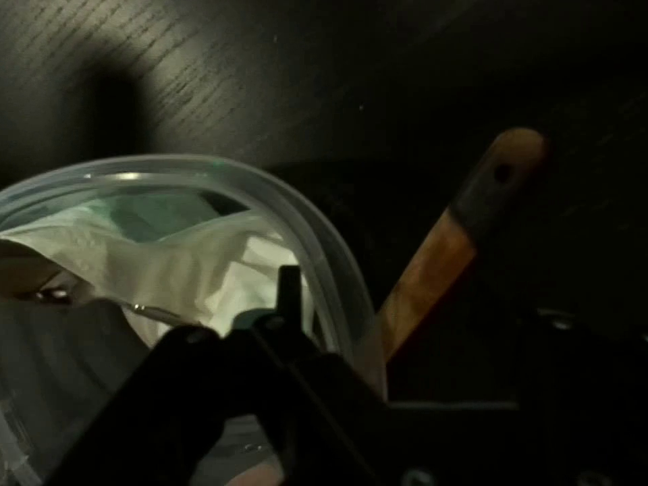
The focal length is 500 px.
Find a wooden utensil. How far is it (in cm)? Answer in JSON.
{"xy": [515, 154], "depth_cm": 20.6}
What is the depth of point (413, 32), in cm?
21.1
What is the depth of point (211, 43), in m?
0.23
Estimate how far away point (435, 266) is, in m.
0.23
